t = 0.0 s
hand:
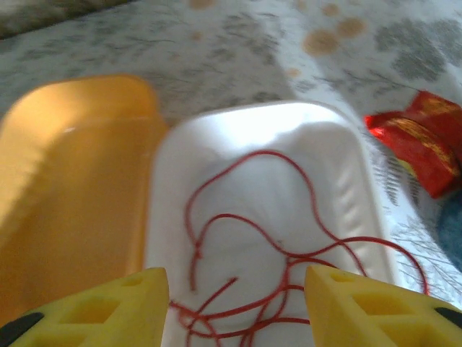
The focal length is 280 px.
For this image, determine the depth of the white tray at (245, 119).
Roughly 24.1 centimetres
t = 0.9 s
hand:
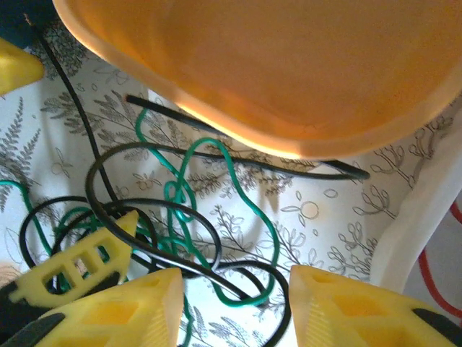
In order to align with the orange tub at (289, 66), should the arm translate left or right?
Right
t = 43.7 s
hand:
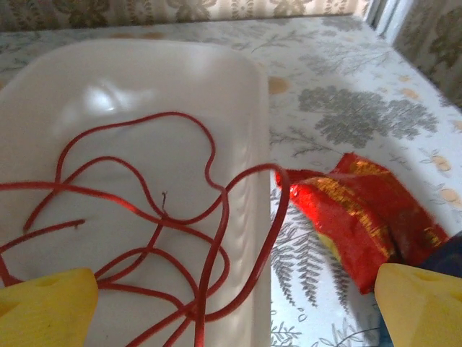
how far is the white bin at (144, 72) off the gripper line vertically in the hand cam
Up by 4.9 centimetres
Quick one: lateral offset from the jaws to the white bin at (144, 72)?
Left by 7.2 centimetres
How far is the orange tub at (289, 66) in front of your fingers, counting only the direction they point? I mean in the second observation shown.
Roughly 9.1 centimetres
